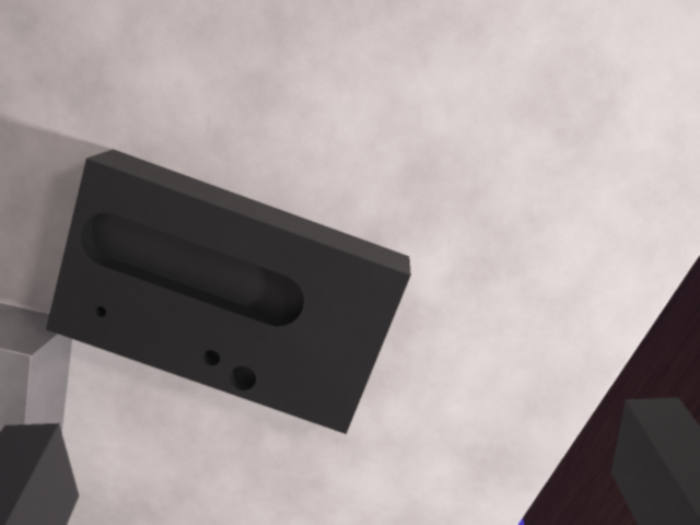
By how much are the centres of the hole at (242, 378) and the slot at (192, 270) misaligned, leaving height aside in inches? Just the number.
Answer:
3.1
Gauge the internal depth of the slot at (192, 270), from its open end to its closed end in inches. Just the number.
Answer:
0.6
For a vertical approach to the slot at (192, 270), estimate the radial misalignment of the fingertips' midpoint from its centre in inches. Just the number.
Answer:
5.1
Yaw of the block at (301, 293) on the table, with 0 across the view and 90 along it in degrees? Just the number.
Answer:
20
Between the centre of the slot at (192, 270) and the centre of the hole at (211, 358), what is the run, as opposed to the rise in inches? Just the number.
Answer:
2.4
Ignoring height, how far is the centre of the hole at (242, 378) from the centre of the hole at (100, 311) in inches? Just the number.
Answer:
4.0
